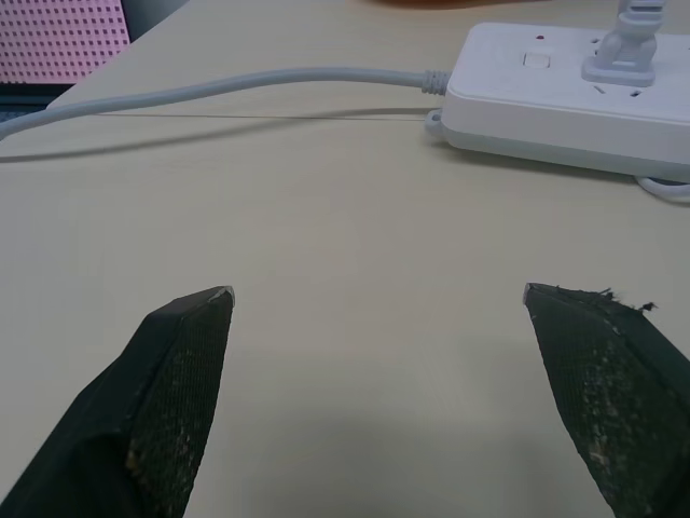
**If you measured straight from the spot at pixel column 602, row 301 to the spot at pixel column 201, row 296 with a ruler, what would you get (inches)? No need to be exact. Answer in JSON.**
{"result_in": 3}

**How far back from the lens is the spot at pixel column 463, row 62 (inches)? No need to be exact. Answer in JSON.**
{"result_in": 8}

**I'd like the distance from the camera to the spot at pixel column 474, row 123. Use inches. No need to be exact. Answer in JSON.**
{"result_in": 8}

**Checking: how far is the spot at pixel column 220, row 137 from my camera right now (inches)? No need to be exact. Answer in JSON.**
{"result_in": 9}

